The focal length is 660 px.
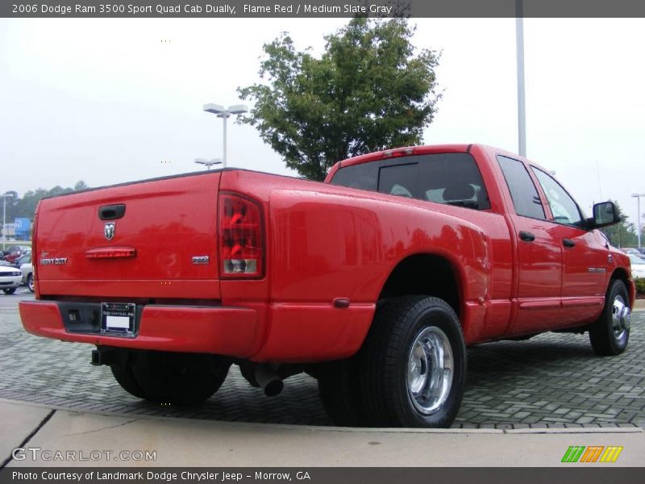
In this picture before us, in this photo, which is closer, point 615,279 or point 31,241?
point 31,241

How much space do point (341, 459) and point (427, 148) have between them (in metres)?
2.93

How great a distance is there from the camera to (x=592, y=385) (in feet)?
17.4

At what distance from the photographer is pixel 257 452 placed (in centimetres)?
318

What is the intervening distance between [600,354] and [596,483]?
439 cm

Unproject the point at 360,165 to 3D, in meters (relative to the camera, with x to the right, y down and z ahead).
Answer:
(0.33, -0.66, 5.70)

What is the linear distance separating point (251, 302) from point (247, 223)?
366 mm

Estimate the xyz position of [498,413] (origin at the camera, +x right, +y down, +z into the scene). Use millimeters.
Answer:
(1190, 1157, 4430)

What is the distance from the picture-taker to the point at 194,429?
3.69 m

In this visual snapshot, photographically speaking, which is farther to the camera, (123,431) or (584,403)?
(584,403)

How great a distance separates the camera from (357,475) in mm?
2848

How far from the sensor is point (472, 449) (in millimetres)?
3189

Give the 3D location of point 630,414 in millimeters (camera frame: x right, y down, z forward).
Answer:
(2004, 1119, 4262)

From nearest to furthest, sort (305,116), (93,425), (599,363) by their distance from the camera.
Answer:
1. (93,425)
2. (599,363)
3. (305,116)

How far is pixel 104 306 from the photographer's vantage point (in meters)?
3.55

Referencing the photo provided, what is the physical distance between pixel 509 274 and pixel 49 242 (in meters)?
3.08

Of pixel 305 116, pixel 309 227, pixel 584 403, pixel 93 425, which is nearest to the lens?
pixel 309 227

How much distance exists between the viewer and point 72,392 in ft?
17.3

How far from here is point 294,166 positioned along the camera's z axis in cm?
1616

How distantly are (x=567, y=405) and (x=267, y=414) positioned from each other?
2105mm

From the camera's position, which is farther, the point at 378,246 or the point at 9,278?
the point at 9,278

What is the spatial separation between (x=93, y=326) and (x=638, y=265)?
21.4 meters

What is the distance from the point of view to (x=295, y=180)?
10.7 ft
